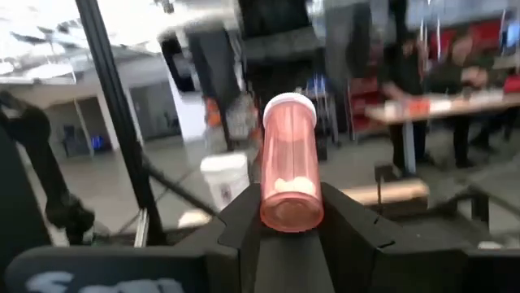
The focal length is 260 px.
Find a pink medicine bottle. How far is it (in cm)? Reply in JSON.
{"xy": [291, 207], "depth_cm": 9.1}
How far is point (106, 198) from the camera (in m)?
3.54
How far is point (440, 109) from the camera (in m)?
2.05
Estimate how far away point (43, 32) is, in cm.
386.5
